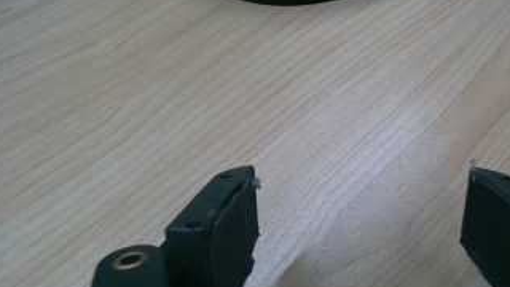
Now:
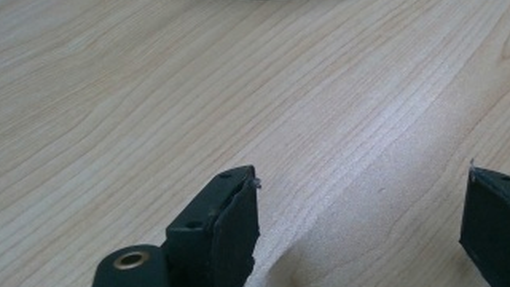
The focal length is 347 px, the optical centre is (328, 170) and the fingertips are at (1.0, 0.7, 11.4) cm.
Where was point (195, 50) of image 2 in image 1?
[219, 52]
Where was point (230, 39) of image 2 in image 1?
[253, 42]
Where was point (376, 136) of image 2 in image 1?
[395, 137]
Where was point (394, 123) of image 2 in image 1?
[412, 125]
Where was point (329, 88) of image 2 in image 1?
[349, 91]
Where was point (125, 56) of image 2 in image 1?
[152, 57]
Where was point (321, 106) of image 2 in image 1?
[342, 107]
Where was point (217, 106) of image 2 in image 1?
[242, 105]
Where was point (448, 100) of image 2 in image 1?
[464, 105]
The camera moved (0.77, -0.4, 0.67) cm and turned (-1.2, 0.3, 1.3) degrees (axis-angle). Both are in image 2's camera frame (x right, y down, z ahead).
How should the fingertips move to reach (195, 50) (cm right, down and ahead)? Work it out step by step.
In image 1: (219, 52)
Lens distortion: small, but the shift is too small to rely on once the turn is undone
Depth by eye ≈ 17.6 cm
Right of the camera = (x - centre x) · depth / focal length = (195 - 328) · 17.6 / 347 = -6.7 cm
Down from the camera = (y - centre y) · depth / focal length = (50 - 170) · 17.6 / 347 = -6.1 cm
Offset = (right, down, depth) - fingertips = (-6.7, -6.1, 17.6) - (1.0, 0.7, 11.4) = (-7.7, -6.8, 6.2) cm
Between the fingers? no
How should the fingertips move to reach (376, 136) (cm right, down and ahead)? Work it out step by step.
In image 1: (395, 137)
Lens distortion: small
Corrected for the turn = (395, 137) rotated by (1.2, -0.3, -1.3) degrees = (392, 128)
Disparity in x = 392 - 376 = 16 px
Pixels from centre = 392 - 328 = 64 px
Depth = (focal length · move right - pixels from centre · move ahead) / disparity = (347 · 0.77 - 64 · 0.67) / 16 = (267.19 - 42.88) / 16 = 224.31 / 16 = 14.0 cm
Right of the camera = (x - centre x) · depth / focal length = (376 - 328) · 14.0 / 347 = 1.9 cm
Down from the camera = (y - centre y) · depth / focal length = (136 - 170) · 14.0 / 347 = -1.4 cm
Offset = (right, down, depth) - fingertips = (1.9, -1.4, 14.0) - (1.0, 0.7, 11.4) = (0.9, -2.1, 2.6) cm
Between the fingers? no
